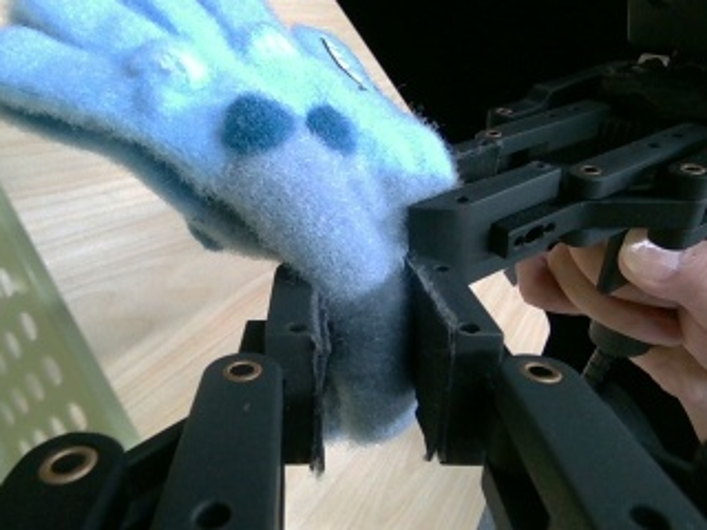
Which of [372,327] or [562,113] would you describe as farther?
[562,113]

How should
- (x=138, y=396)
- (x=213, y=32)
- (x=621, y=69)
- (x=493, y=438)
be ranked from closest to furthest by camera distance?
1. (x=493, y=438)
2. (x=213, y=32)
3. (x=621, y=69)
4. (x=138, y=396)

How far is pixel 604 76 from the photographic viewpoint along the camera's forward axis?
0.557 ft

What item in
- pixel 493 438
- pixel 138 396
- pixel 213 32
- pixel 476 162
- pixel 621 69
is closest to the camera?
pixel 493 438

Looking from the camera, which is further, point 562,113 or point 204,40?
point 562,113

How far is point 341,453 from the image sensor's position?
28.4 cm

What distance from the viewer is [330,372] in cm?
9.2

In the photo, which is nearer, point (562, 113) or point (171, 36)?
point (171, 36)

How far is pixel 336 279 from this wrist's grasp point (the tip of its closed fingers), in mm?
25

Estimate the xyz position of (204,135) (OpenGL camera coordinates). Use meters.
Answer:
(-0.027, 0.024, -0.086)

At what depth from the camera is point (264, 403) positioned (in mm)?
60

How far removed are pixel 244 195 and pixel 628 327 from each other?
0.524ft

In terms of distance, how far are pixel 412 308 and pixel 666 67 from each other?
140mm

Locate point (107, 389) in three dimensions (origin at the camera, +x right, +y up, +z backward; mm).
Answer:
(-69, -35, -129)

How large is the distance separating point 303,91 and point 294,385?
6.1 cm

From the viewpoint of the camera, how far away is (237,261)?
0.29 metres

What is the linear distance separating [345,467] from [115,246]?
7.06 inches

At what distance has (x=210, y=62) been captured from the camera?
0.09 meters

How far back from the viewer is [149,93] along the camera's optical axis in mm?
83

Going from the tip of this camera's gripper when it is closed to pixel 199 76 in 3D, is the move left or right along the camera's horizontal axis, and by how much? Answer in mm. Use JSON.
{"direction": "left", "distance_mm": 30}

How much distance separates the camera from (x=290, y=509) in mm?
243

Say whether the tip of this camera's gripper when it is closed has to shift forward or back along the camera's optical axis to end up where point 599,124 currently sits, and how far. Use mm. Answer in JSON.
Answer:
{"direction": "forward", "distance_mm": 47}

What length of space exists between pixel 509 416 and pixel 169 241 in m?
0.24

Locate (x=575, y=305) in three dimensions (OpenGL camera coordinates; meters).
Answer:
(0.087, -0.016, -0.195)

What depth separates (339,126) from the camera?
0.10 metres

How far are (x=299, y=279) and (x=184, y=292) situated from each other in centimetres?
18.5

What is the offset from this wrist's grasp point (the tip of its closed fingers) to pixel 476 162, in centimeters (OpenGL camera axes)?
(3.4, 3.8, -3.1)
